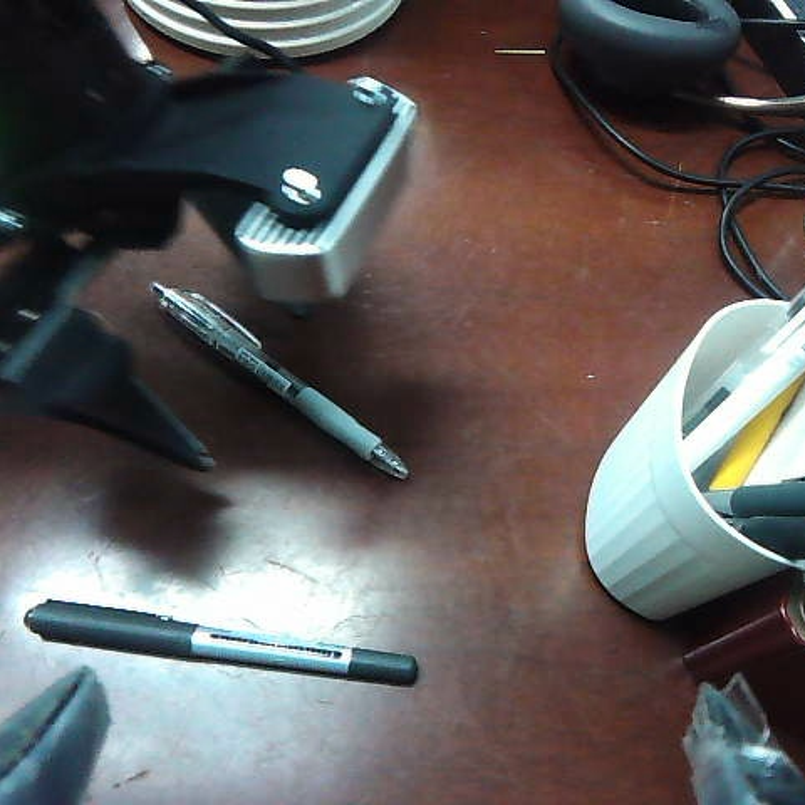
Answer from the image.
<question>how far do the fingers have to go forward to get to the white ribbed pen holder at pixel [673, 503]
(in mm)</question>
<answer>121 millimeters.</answer>
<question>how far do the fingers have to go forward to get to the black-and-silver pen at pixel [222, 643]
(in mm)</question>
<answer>125 millimeters.</answer>
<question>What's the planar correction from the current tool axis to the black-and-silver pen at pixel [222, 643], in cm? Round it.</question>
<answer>Left: 8 centimeters, down: 14 centimeters.</answer>
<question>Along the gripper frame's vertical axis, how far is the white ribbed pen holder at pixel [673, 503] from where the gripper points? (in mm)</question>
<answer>Down: 67 millimeters.</answer>
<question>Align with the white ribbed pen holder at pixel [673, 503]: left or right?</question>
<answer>Right.</answer>
